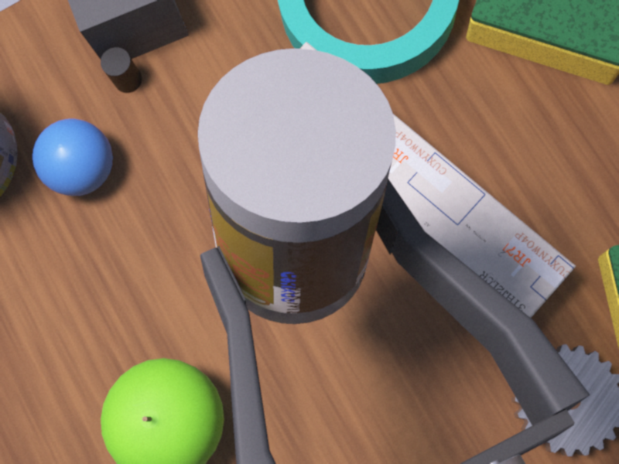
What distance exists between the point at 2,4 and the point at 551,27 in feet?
3.264

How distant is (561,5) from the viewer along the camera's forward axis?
0.492 m

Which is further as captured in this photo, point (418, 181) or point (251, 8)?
point (251, 8)

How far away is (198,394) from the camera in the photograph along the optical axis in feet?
1.467

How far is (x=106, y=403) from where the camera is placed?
0.452 metres

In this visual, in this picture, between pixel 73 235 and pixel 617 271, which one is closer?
pixel 617 271

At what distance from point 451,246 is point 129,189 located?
187 millimetres

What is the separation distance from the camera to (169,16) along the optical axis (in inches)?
20.03

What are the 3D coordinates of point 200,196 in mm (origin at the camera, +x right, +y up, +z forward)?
(-62, 20, 517)

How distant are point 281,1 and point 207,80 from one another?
0.208 feet

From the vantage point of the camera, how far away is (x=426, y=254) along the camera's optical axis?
321 millimetres

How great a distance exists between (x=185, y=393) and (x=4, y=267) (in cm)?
14.6

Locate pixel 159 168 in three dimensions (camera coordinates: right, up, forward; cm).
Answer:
(-8.6, 3.7, 52.3)

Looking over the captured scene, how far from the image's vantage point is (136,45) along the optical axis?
20.65 inches

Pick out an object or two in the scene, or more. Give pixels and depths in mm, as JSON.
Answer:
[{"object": "ball", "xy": [73, 157], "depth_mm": 484}]

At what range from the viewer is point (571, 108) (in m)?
0.514

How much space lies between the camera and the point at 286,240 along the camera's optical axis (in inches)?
10.77

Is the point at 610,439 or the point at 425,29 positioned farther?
the point at 425,29
